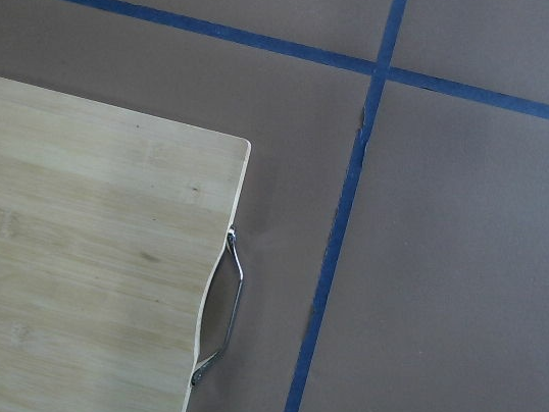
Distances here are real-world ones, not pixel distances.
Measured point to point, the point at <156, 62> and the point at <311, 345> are 24.3 cm apart.
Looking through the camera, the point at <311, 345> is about 35.4 cm away.
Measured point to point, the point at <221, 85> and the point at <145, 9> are 8.3 cm apart.
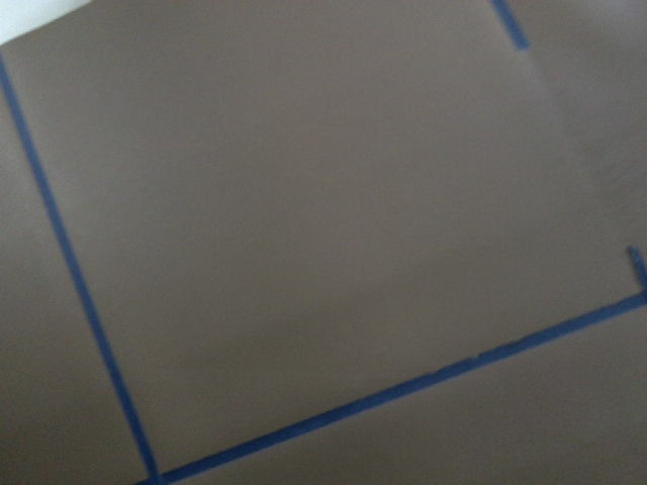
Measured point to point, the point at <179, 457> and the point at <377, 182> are 26.5 cm apart.
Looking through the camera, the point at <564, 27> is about 35.3 cm away.
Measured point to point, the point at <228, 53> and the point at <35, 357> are 29.6 cm apart.
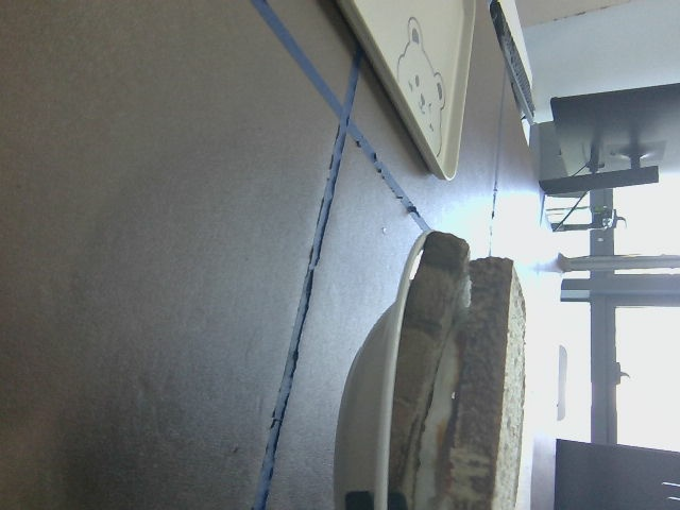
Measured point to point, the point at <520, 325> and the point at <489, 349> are 3.2 cm apart.
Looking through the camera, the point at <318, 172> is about 31.8 cm away.
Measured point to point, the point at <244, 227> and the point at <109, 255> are 8.0 cm apart.
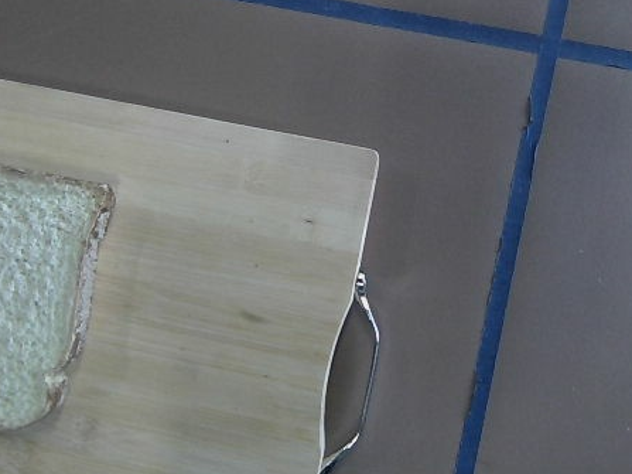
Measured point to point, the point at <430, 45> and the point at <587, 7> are 8.8 cm apart.
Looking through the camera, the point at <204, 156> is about 36.1 cm away.
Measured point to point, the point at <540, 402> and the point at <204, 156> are 22.7 cm apart.
